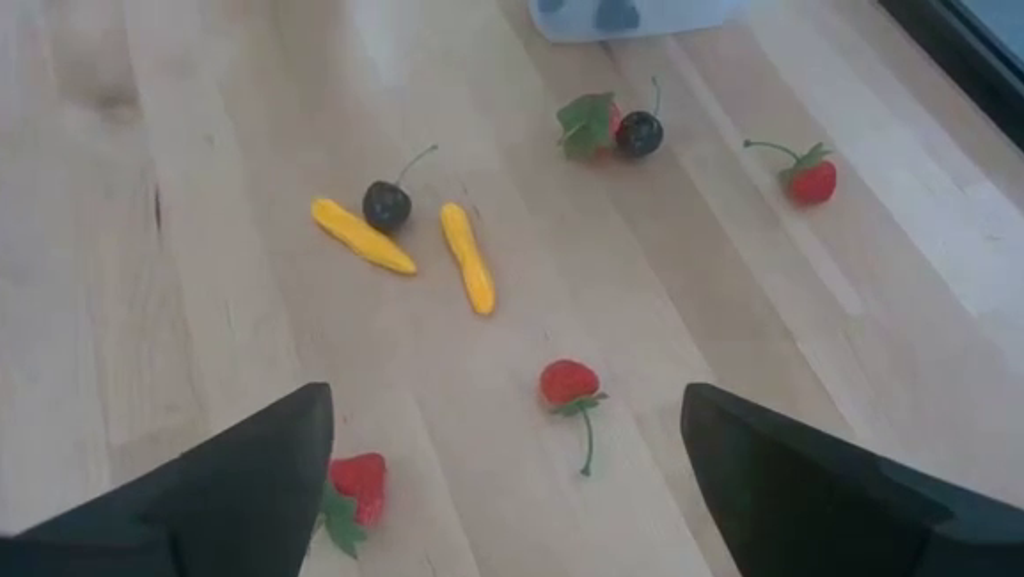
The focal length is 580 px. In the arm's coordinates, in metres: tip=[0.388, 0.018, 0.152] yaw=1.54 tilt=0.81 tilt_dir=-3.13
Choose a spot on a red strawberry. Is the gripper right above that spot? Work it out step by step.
Red strawberry: at (357, 473)
Where the gripper would land: (503, 516)
Offset right in the picture ≈ -0.061 m
Offset up in the picture ≈ 0.014 m
Picture right, in the arm's axes = (cos(yaw), sin(yaw)) = (cos(1.54), sin(1.54)) = (0.031, 1.000)
Picture up, in the arm's axes = (-sin(yaw), cos(yaw)) = (-1.000, 0.031)
Move = offset right × picture right + offset up × picture up = -0.061 × (0.031, 1.000) + 0.014 × (-1.000, 0.031) = (-0.016, -0.061) m
New position = tip + move = (0.388, 0.018) + (-0.016, -0.061) = (0.372, -0.043) m
Distance to move = √((-0.016)² + (-0.061)²) = 0.063 m
Lined up (within 0.02 m)? 0.063 ≥ 0.02, so no
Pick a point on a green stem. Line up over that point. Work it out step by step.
Green stem: at (433, 148)
Where the gripper would land: (503, 516)
Offset right in the picture ≈ -0.036 m
Offset up in the picture ≈ 0.205 m
Picture right, in the arm's axes = (cos(yaw), sin(yaw)) = (cos(1.54), sin(1.54)) = (0.031, 1.000)
Picture up, in the arm's axes = (-sin(yaw), cos(yaw)) = (-1.000, 0.031)
Move = offset right × picture right + offset up × picture up = -0.036 × (0.031, 1.000) + 0.205 × (-1.000, 0.031) = (-0.206, -0.030) m
New position = tip + move = (0.388, 0.018) + (-0.206, -0.030) = (0.182, -0.012) m
Distance to move = √((-0.206)² + (-0.030)²) = 0.208 m
Lined up before moving (within 0.02 m)? 0.208 ≥ 0.02, so no
